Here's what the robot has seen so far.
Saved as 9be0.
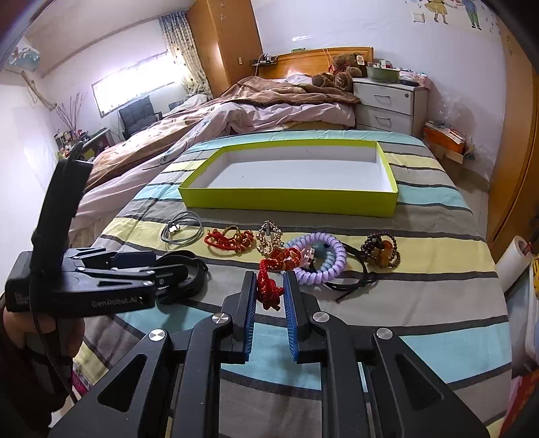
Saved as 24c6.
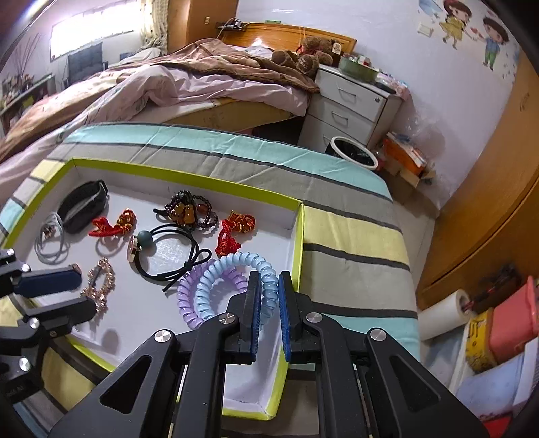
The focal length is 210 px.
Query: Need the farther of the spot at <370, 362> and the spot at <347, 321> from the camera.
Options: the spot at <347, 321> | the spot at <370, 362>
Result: the spot at <347, 321>
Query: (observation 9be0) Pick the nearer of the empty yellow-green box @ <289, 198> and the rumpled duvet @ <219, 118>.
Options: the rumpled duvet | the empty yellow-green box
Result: the empty yellow-green box
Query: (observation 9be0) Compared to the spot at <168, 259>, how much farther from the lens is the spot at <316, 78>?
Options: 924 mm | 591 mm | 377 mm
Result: 924 mm
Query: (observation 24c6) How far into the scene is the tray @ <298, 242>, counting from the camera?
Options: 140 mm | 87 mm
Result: 140 mm
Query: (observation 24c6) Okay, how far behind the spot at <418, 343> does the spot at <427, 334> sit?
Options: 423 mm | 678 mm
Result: 423 mm
